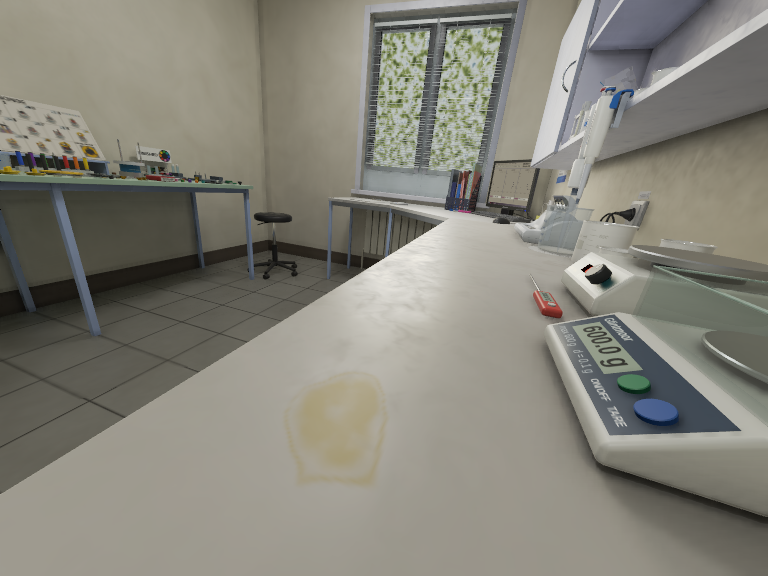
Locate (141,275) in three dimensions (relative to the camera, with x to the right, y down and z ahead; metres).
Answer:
(-1.921, -0.099, 2.226)

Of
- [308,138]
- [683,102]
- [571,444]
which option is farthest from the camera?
[308,138]

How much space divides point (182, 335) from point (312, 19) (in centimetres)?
299.8

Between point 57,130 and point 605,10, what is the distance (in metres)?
2.647

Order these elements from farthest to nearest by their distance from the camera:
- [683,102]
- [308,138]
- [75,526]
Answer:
1. [308,138]
2. [683,102]
3. [75,526]

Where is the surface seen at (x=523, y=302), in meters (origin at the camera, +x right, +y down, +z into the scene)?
(0.202, 0.021, 0.406)

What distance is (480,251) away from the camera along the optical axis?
746mm

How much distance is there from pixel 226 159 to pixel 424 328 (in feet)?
10.486

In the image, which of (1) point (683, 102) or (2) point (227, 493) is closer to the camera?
(2) point (227, 493)

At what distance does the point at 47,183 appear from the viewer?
1.232 m

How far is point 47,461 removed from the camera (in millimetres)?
872

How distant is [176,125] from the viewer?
2.266 meters

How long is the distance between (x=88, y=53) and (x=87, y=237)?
1123mm

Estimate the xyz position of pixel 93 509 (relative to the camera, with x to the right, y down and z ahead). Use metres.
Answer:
(-0.122, 0.093, 0.118)

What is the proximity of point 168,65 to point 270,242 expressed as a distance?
1.787 meters

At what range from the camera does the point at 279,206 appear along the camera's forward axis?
131.10 inches

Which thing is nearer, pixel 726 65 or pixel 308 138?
pixel 726 65

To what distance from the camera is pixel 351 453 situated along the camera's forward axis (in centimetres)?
15.3

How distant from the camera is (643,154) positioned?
88.8 centimetres

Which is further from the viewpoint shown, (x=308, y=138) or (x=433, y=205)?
(x=308, y=138)

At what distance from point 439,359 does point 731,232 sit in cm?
68.0

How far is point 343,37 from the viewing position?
2582 mm

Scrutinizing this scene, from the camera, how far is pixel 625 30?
870 millimetres
